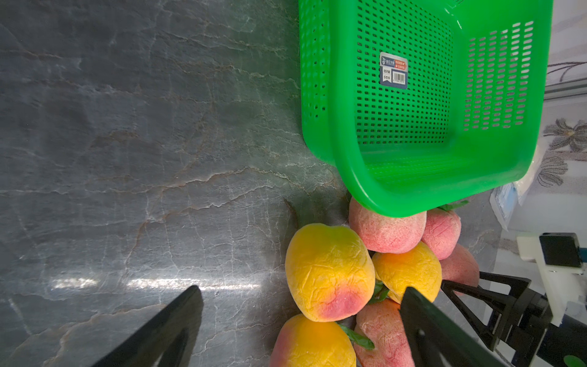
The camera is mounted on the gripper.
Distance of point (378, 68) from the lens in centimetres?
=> 24.4 cm
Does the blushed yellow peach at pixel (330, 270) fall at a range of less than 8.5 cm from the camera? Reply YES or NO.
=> NO
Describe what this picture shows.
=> A green perforated basket sits on a dark, veined grey surface beside a cluster of yellow and pink peach-like fruits, with part of another robot arm at the right.
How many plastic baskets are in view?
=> There is one plastic basket in view.
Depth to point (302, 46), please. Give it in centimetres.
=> 18.0 cm
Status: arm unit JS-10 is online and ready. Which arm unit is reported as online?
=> Unit JS-10
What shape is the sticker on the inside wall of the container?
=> The sticker is rectangular.
